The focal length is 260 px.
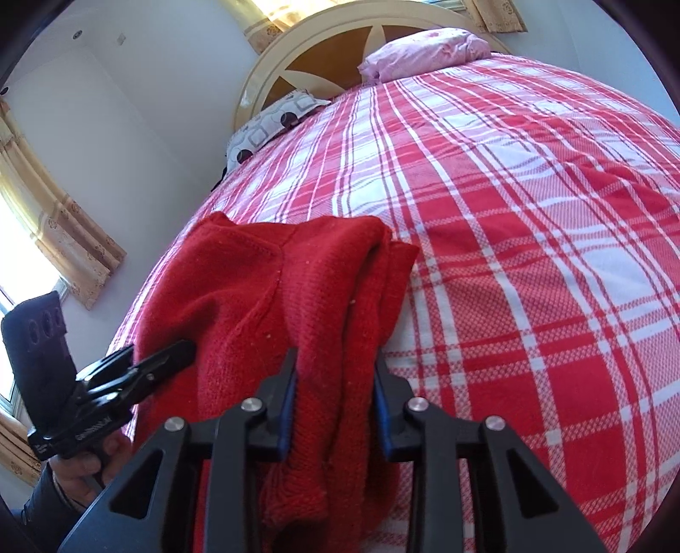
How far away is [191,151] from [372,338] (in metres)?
2.207

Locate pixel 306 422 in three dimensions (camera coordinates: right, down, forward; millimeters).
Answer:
(-9, 48, 86)

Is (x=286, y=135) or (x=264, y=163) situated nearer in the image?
(x=264, y=163)

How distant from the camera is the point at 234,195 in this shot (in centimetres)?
69.8

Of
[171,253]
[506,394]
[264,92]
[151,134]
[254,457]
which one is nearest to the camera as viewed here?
[254,457]

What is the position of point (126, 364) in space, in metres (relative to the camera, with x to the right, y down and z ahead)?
(-0.174, 0.062, 0.164)

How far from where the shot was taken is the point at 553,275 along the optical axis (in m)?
0.111

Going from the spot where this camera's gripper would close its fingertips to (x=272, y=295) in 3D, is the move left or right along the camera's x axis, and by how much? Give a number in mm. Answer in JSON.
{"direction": "left", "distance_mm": 38}

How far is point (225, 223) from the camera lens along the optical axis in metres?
0.213

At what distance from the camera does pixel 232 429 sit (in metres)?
0.065

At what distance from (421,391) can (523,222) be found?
0.447 feet

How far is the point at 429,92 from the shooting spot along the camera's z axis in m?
0.454

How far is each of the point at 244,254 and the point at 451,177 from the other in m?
0.199

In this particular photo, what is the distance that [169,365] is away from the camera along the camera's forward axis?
14.1 centimetres

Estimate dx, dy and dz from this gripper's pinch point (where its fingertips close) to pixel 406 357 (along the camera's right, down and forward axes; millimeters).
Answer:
(40, 0, 8)

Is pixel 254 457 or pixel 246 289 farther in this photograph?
pixel 246 289

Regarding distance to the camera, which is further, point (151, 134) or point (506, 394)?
point (151, 134)

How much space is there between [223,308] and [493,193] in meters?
0.223

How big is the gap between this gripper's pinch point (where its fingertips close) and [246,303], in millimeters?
69

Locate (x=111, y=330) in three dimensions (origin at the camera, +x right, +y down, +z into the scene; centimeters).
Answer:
(-130.1, 23.5, 111.5)

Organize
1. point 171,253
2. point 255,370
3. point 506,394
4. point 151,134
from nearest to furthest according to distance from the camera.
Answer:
point 506,394, point 255,370, point 171,253, point 151,134

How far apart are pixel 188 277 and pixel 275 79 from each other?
63.48 inches

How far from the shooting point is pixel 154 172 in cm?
148.1

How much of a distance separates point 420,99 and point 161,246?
1742 millimetres

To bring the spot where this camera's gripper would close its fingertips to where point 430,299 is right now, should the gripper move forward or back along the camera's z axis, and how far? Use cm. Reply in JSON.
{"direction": "forward", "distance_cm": 2.4}

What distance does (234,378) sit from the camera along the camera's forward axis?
0.392 feet

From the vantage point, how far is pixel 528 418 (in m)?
0.079
